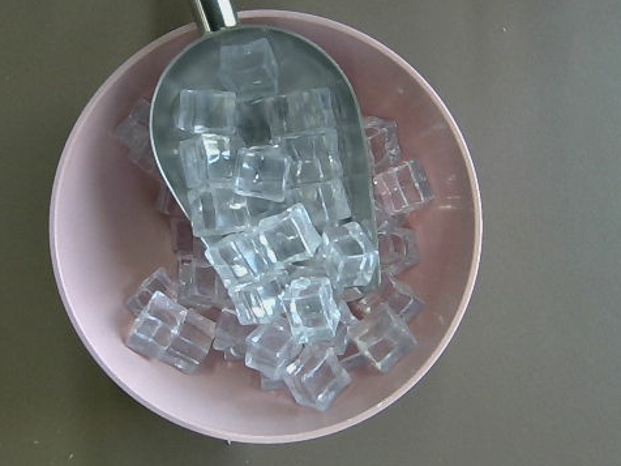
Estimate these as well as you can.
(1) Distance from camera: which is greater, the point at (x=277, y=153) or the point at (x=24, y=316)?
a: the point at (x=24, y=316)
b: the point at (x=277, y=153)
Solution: a
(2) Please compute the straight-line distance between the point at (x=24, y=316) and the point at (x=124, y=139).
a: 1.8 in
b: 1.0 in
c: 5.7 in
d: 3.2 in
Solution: c
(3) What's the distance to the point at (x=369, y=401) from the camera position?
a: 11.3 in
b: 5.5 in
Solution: a
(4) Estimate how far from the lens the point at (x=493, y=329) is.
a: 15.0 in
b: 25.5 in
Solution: a
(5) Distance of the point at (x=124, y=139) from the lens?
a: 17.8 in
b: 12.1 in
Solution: b
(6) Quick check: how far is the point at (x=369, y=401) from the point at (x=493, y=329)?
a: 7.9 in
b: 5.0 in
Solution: b
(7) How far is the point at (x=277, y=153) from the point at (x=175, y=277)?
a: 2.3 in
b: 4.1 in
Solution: b
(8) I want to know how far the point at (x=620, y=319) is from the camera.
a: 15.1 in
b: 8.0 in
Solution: a
